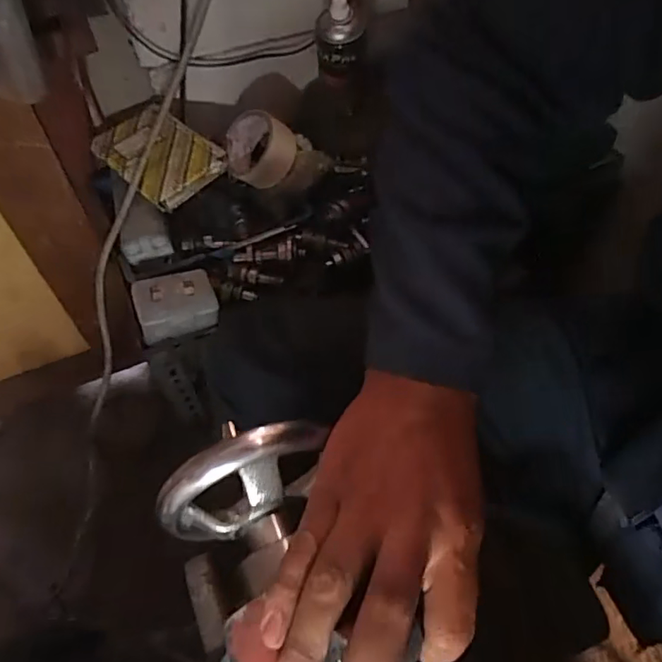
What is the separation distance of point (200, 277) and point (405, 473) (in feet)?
1.47

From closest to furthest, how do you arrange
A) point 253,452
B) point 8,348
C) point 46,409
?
point 253,452 → point 8,348 → point 46,409

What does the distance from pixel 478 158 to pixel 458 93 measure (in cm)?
3.8

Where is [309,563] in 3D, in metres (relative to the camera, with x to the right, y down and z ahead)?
(-0.009, 0.100, 0.237)

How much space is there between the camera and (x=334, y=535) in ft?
0.79

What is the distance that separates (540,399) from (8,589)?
97.7 centimetres

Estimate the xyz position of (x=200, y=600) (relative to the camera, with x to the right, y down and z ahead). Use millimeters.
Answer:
(-90, 185, 378)

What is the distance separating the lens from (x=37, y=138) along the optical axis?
75.6cm

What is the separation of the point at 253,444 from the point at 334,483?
0.149ft

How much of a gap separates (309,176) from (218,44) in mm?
288

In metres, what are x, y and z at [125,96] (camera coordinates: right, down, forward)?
(-0.296, -0.339, 0.794)

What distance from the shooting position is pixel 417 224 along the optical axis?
0.31 m

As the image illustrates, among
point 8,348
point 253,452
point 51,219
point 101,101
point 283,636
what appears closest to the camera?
point 283,636

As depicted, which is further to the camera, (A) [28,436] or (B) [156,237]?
(A) [28,436]

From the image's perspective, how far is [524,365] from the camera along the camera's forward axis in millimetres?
459

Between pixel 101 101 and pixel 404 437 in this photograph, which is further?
pixel 101 101

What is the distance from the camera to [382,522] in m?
0.24

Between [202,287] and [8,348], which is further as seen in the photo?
[8,348]

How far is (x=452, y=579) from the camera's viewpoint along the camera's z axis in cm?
24.0

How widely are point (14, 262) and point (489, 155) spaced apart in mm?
851

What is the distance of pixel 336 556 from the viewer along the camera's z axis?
23.4 cm

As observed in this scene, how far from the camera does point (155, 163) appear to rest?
2.270 feet

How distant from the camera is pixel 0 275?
0.92 m
